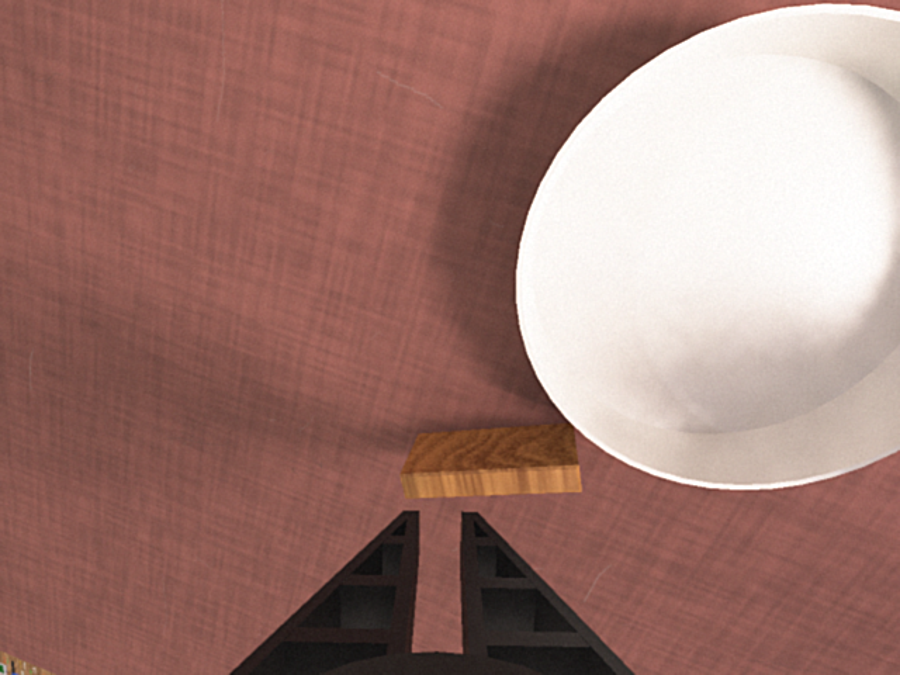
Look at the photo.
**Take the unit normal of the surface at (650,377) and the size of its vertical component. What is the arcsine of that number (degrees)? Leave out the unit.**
90

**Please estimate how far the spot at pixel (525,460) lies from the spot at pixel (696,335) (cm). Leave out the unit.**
6.4

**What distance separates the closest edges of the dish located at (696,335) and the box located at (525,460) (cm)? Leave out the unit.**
0.9

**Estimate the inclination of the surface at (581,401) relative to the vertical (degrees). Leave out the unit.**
7

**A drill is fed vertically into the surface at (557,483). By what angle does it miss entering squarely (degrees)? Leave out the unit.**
0

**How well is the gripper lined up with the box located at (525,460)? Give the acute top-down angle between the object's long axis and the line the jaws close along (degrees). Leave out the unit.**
12

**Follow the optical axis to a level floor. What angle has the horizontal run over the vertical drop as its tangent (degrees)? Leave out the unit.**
21

